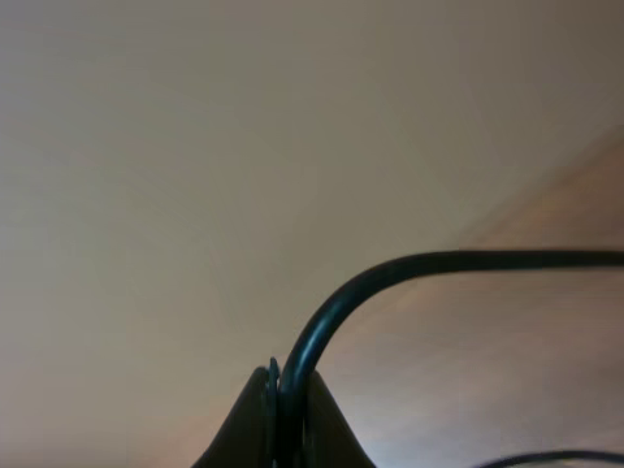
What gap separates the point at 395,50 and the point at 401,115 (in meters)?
0.064

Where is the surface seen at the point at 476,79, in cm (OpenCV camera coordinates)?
(14.9, -14.0, 39.0)

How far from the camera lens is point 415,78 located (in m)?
0.377

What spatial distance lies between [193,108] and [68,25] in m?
0.106

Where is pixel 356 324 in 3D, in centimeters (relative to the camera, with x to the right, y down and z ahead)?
(6.6, 13.4, 63.1)

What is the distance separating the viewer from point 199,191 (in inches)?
16.45

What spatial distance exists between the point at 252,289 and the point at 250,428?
0.486 m

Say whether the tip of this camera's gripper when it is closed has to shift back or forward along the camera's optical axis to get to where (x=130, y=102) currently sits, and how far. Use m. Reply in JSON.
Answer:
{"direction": "forward", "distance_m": 0.244}

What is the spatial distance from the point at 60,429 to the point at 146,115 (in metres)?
0.657

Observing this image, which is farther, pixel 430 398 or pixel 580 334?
pixel 430 398

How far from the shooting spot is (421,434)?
0.497 meters

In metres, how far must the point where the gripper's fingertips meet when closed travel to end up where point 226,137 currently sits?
0.320

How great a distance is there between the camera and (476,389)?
18.71 inches

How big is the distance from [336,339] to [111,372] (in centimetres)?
34.5

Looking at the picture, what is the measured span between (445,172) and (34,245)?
0.445 metres

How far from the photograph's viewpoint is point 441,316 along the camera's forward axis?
54.1 cm

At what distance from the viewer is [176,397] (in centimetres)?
71.1

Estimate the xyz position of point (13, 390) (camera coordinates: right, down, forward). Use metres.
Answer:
(-0.452, 0.238, 0.609)

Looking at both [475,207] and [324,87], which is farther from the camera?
[475,207]

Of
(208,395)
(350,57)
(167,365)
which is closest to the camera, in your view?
(350,57)

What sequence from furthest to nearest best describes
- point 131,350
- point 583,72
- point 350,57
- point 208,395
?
point 208,395 → point 131,350 → point 583,72 → point 350,57

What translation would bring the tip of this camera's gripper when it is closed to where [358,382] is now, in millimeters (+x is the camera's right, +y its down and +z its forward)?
(69, 171, 493)

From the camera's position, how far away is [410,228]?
51.6cm

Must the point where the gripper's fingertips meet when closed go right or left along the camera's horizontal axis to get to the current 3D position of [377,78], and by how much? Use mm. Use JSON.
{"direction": "right", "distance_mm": 62}

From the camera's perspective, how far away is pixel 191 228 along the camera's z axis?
0.450 metres

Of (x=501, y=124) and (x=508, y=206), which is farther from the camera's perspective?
(x=508, y=206)

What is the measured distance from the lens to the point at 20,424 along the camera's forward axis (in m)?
0.684
